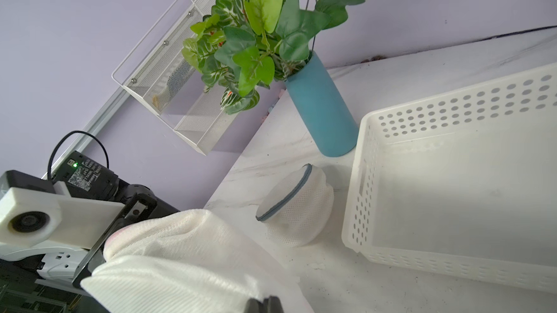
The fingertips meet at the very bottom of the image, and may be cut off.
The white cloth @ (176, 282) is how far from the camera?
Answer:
10 centimeters.
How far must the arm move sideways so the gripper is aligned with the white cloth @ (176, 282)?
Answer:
4 centimeters to the left.
